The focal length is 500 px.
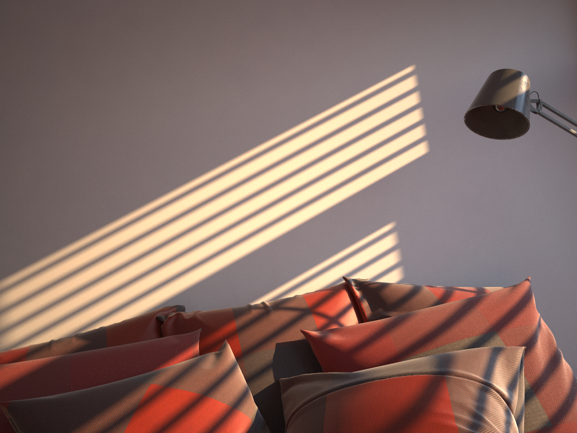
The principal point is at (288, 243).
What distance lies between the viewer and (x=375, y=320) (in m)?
1.68

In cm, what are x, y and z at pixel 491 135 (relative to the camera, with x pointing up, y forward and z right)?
(36, 164, 67)

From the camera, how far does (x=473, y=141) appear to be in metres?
2.11

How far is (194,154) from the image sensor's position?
6.42ft

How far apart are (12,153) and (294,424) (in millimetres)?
1467

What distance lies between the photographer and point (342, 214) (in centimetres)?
201

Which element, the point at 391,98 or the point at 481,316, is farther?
the point at 391,98

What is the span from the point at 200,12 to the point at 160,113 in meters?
0.45

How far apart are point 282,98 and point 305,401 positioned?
126 centimetres

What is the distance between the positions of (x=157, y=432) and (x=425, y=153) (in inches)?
59.7

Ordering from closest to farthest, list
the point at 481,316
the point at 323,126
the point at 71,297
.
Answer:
the point at 481,316
the point at 71,297
the point at 323,126

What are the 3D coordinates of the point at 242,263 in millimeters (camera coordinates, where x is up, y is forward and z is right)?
(-74, 1947, -179)

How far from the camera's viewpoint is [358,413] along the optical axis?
107 cm

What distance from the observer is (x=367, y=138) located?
2049mm

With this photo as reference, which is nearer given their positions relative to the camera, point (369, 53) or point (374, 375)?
point (374, 375)

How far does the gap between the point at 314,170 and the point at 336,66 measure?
0.45m

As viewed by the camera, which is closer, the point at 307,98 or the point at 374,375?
the point at 374,375

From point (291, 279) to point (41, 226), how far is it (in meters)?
0.96

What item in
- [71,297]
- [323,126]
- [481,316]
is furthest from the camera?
[323,126]

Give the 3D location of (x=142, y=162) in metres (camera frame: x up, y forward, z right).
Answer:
(0.31, 1.93, -0.56)

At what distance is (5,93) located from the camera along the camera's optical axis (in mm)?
1883

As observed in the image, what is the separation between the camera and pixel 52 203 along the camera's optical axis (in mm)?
1875

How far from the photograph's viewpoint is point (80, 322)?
186 cm
